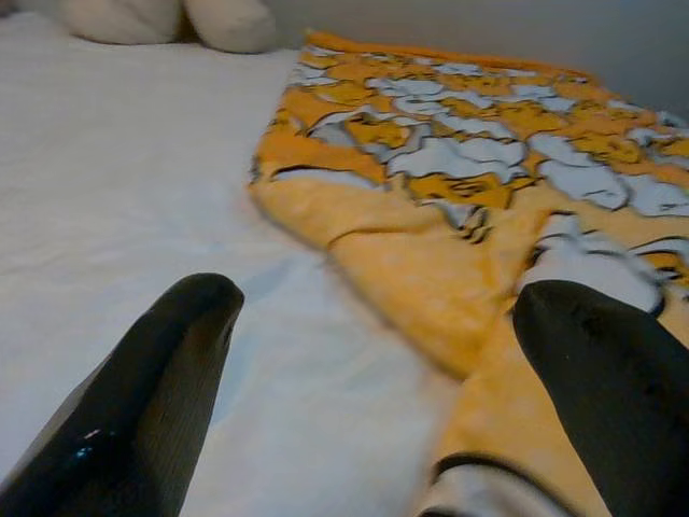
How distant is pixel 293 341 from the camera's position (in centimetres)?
29.1

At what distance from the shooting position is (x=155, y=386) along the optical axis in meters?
0.062

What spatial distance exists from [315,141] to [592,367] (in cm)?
52.2

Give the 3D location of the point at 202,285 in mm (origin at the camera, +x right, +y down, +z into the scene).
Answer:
(-29, 6, 92)

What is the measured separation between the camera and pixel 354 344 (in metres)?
0.293

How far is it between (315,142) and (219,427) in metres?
0.407

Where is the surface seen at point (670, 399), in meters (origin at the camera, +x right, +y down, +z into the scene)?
(0.045, 0.020, 0.061)

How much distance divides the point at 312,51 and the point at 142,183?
0.745 meters

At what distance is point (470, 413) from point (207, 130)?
0.516 metres

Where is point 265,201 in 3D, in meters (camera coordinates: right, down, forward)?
(-0.074, -0.051, 0.422)

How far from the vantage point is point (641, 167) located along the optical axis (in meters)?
0.608

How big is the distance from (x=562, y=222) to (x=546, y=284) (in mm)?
289

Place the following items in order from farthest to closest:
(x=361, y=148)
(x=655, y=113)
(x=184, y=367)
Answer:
(x=655, y=113)
(x=361, y=148)
(x=184, y=367)

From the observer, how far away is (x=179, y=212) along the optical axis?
415 millimetres

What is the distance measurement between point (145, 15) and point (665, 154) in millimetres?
1066

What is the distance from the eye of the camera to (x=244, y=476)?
0.219 m

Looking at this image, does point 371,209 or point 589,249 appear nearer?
point 589,249

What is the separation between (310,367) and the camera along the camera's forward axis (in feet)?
0.901

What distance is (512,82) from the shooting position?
0.998 metres

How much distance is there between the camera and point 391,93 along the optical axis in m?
0.823

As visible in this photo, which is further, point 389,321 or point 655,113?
point 655,113

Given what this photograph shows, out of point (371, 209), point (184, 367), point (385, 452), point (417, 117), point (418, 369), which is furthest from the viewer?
point (417, 117)

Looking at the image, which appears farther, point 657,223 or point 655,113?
point 655,113
